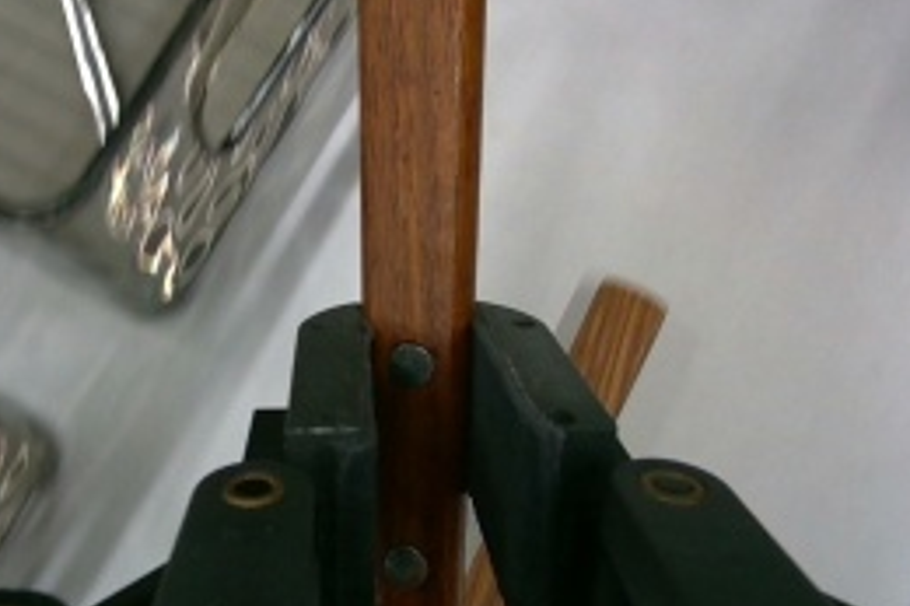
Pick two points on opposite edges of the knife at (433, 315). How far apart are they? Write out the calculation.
Actual size ≈ 1.1 cm
Edges: (369, 315), (470, 315)
Size in the image = 470 − 369 = 101 px
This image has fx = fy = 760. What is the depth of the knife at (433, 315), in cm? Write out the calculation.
Depth = focal length × actual size ÷ size in the image = 760 × 1.1 ÷ 101 = 8.3 cm
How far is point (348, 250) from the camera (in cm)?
19.2
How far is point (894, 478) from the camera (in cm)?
18.0
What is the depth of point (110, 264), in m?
0.19
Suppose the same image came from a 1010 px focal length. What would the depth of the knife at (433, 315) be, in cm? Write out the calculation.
Depth = focal length × actual size ÷ size in the image = 1010 × 1.1 ÷ 101 = 11.0 cm
